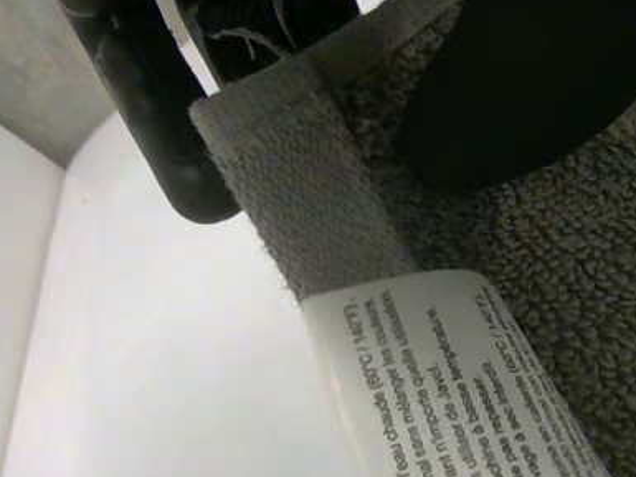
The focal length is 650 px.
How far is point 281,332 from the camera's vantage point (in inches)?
10.33

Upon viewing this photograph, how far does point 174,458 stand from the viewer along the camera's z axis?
0.267m

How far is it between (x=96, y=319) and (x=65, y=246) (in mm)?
135

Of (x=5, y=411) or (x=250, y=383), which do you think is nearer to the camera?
(x=250, y=383)

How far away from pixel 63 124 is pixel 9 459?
0.349 meters

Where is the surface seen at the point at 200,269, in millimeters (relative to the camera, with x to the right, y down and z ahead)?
(-59, 16, 337)

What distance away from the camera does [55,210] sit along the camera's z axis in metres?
0.571

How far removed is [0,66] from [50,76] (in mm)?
39

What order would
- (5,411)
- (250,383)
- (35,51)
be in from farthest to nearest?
(35,51) → (5,411) → (250,383)

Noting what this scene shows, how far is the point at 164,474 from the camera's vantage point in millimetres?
266

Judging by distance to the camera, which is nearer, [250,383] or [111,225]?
[250,383]

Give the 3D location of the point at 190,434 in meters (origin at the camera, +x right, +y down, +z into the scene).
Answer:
(-0.050, 0.078, 0.268)

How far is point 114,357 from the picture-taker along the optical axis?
35.0cm

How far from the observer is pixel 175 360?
1.001 feet

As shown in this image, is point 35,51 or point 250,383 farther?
point 35,51

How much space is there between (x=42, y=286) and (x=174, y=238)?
164mm

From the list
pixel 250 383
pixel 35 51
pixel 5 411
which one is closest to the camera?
pixel 250 383

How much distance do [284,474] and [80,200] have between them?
15.22 inches

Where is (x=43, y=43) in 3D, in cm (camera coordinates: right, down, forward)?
(-23.7, -17.0, 58.2)

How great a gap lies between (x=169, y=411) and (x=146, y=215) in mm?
174

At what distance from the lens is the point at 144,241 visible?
1.335 feet

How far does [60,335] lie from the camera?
415 millimetres

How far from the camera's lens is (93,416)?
0.330m
